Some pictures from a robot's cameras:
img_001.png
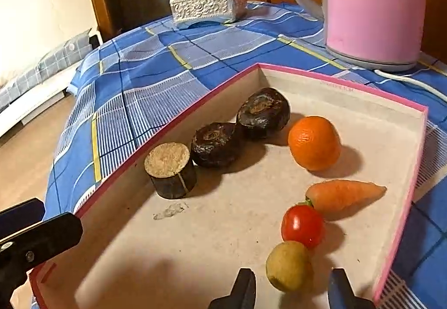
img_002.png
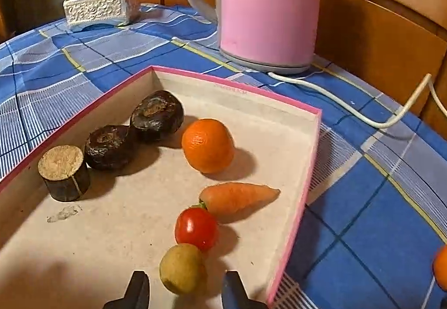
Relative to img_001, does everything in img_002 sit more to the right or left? left
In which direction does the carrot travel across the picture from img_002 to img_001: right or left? right
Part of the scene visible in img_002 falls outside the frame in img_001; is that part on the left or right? right
